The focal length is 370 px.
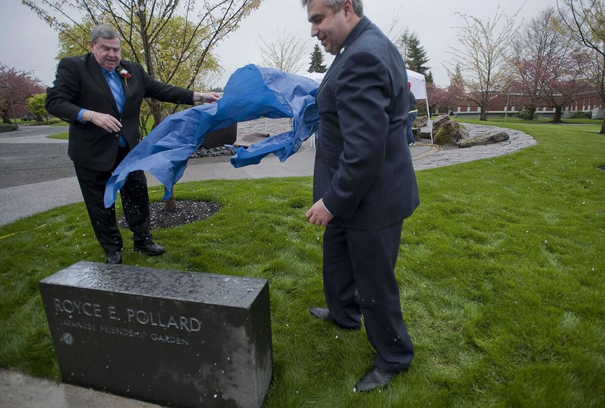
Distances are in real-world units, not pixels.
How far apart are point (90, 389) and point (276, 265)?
1783mm

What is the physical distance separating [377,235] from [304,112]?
108 cm

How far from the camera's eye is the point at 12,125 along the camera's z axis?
26.3m

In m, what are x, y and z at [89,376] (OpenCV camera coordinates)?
(-1.23, 1.00, 2.12)

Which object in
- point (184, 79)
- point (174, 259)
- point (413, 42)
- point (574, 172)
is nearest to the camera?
point (174, 259)

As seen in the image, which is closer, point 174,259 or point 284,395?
point 284,395

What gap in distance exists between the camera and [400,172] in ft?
6.11

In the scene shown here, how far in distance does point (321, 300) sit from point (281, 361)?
77 centimetres

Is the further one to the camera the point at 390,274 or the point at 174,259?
the point at 174,259

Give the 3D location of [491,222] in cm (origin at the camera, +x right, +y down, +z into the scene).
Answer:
(236, 22, 458)

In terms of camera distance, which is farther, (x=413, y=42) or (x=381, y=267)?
(x=413, y=42)

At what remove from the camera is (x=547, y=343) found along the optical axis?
95.0 inches

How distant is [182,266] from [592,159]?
28.8 feet

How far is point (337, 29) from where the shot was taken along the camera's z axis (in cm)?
177

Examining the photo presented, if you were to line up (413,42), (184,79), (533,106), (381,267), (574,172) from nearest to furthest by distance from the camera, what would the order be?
(381,267), (184,79), (574,172), (533,106), (413,42)

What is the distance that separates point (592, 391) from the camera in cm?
204

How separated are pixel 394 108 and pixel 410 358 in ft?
4.78

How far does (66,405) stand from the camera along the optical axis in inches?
80.9

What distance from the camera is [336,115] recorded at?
5.91ft

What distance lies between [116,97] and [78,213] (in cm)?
267

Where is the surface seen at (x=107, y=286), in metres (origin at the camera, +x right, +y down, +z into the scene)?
(-1.03, 0.43, 1.93)

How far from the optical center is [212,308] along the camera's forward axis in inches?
69.1

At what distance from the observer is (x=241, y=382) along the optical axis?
1865 millimetres
